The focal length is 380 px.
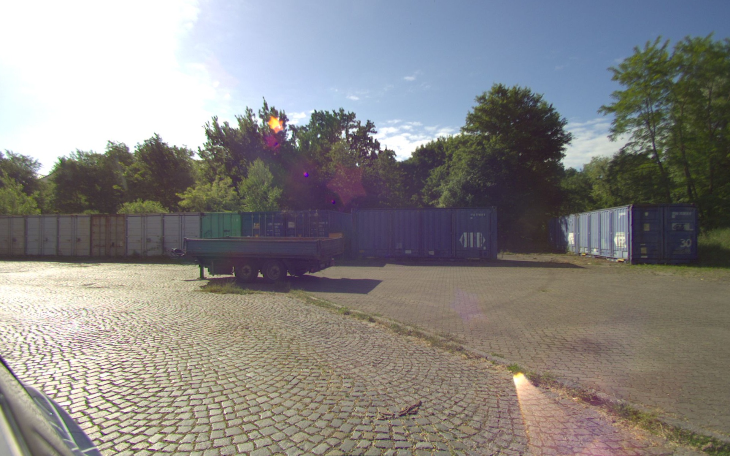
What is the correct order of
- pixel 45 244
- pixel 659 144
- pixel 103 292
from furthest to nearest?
1. pixel 659 144
2. pixel 45 244
3. pixel 103 292

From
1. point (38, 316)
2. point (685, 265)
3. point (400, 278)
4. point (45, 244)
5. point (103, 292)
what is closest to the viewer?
point (38, 316)

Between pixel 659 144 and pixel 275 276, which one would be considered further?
pixel 659 144

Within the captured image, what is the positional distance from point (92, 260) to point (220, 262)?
43.5ft

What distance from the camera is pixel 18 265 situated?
18466 mm

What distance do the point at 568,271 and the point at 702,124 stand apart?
93.3ft

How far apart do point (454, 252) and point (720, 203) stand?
62.5 feet

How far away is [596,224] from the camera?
20544mm

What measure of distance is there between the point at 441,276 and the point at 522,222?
83.6ft

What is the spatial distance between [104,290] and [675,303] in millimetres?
13827

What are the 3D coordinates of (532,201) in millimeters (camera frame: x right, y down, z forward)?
(13978, -2002, 30636)

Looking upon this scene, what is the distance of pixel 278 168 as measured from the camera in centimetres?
4389

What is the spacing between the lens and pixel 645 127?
3210cm

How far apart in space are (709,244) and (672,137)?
17.5 meters

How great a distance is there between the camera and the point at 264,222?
20.0 metres

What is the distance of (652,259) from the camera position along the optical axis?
53.7 ft

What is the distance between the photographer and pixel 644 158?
27.5 m

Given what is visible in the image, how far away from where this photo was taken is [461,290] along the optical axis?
32.3 feet

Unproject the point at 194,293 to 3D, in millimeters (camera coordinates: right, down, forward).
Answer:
(-4298, 1685, 9896)

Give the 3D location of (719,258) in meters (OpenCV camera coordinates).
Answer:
(14.90, 1.30, 15.70)

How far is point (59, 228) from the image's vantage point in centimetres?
2285

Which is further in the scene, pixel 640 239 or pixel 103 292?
pixel 640 239

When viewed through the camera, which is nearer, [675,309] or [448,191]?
[675,309]
